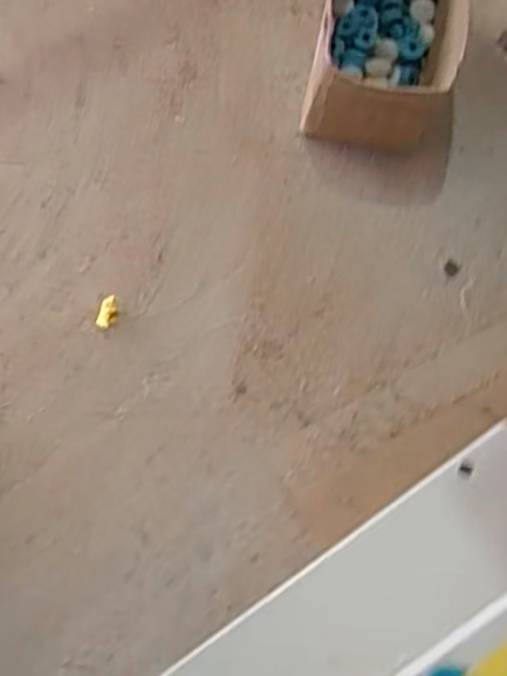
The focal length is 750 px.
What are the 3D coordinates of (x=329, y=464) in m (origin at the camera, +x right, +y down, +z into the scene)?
(0.088, 0.150, 0.932)

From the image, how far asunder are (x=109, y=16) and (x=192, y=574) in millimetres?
773

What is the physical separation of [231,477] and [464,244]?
431 mm

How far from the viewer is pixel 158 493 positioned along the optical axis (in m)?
0.907

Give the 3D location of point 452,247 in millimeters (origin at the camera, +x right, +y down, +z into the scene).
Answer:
(259, -121, 1007)

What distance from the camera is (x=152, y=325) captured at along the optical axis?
0.949 metres

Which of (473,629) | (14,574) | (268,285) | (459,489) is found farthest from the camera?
(268,285)

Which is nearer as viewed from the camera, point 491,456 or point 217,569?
point 491,456

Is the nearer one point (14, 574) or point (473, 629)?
point (473, 629)

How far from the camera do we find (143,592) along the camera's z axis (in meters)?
0.885

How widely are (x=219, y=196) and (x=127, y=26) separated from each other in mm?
298

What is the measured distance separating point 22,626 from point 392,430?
1.615ft

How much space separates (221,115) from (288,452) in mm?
468

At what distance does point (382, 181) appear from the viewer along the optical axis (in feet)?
3.326

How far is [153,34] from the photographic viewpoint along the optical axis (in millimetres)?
1041

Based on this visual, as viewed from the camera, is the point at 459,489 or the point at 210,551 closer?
the point at 459,489

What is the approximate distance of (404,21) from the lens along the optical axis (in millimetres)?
1070

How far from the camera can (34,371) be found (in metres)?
0.925

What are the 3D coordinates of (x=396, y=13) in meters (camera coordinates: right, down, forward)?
(0.205, -0.470, 1.067)

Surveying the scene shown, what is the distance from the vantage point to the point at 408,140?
1014 mm

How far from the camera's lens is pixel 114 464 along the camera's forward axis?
90.9cm

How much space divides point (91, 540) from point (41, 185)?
46.6 cm

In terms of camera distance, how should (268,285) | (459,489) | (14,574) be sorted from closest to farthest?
(459,489) → (14,574) → (268,285)
